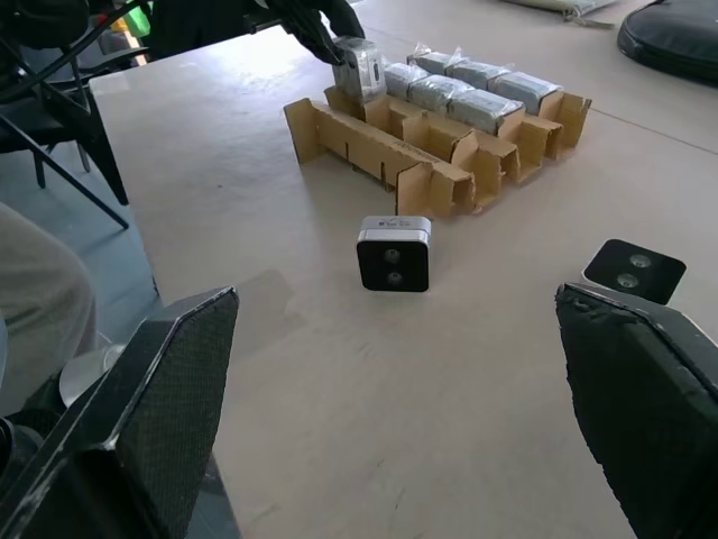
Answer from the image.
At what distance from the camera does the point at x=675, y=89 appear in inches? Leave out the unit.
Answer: 15.6
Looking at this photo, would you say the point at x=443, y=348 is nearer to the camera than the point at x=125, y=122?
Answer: yes
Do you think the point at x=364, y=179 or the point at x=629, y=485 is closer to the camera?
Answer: point at x=629, y=485
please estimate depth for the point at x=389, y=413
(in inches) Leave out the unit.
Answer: 8.1
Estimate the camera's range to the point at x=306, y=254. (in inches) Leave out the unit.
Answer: 11.7
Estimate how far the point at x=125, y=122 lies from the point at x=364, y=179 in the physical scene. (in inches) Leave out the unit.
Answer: 12.4
